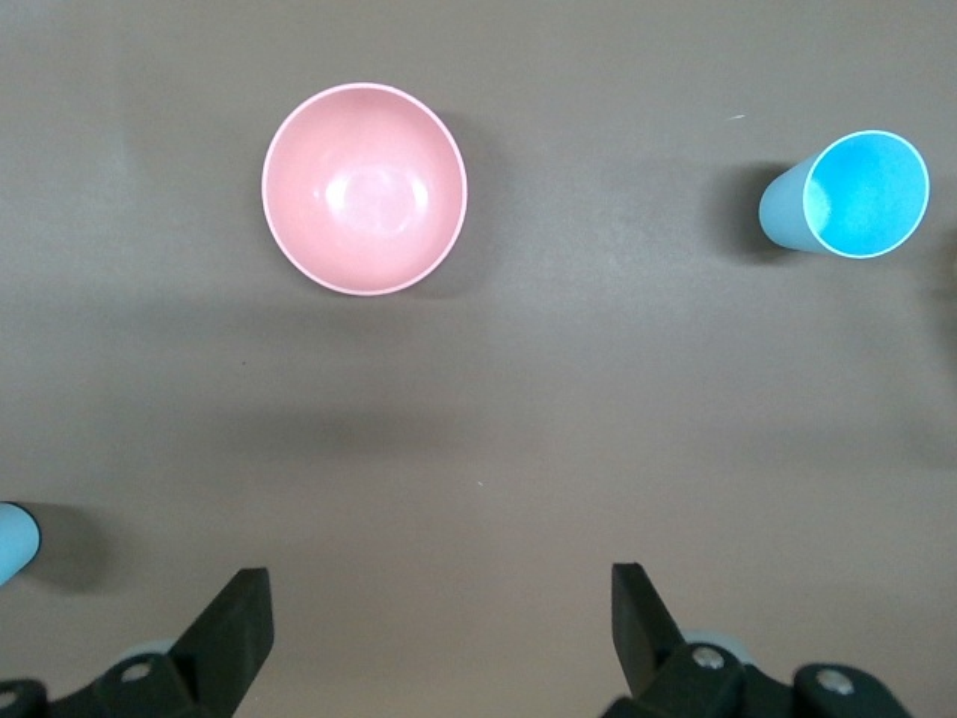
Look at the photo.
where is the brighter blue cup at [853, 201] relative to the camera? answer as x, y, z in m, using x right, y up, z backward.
(0.262, 0.113, -0.405)

